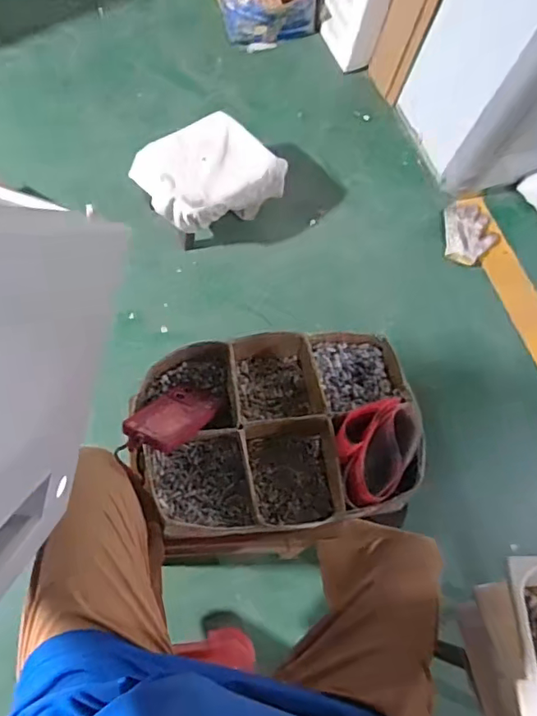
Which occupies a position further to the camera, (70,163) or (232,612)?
(70,163)

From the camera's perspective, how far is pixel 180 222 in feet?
4.224

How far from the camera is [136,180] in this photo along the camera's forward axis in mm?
1265

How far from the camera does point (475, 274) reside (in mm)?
1495

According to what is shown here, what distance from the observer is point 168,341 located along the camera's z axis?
1296 mm

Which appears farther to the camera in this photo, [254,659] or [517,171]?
[517,171]

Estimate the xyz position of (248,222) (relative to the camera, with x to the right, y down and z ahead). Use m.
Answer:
(-0.069, -0.363, 1.479)

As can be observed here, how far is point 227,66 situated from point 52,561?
1605 mm

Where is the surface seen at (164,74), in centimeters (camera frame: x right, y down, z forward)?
(-32.2, -82.5, 159.9)

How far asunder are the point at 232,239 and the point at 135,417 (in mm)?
870

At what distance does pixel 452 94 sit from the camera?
154.8 cm

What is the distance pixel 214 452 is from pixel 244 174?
80.6 cm

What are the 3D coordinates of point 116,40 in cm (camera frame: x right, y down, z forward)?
(-46.7, -93.2, 160.1)

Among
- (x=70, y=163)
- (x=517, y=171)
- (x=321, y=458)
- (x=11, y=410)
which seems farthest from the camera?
(x=517, y=171)

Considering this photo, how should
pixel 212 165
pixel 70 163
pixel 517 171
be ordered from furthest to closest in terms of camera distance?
1. pixel 517 171
2. pixel 70 163
3. pixel 212 165

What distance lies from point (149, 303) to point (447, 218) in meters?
0.849

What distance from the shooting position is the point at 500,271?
1530 mm

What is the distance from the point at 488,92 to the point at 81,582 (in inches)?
57.40

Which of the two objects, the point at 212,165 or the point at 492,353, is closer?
the point at 212,165

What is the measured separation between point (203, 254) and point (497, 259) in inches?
31.55

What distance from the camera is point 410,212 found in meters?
1.573

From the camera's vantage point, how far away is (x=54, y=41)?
1.541 m

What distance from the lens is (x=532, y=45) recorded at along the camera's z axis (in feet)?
4.308
